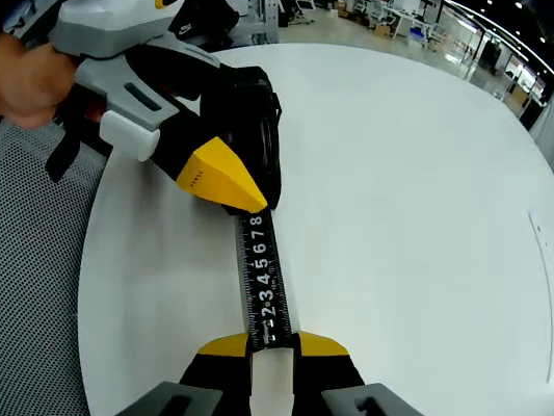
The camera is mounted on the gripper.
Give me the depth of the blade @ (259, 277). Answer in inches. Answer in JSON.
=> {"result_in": 4.6}
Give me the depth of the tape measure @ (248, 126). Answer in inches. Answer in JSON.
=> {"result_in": 5.0}
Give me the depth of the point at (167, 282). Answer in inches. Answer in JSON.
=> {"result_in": 5.3}
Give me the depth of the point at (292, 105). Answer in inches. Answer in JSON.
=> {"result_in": 8.6}
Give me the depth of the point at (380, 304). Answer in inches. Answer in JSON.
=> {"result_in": 4.9}
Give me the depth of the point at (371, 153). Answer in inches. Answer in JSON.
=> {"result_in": 7.3}
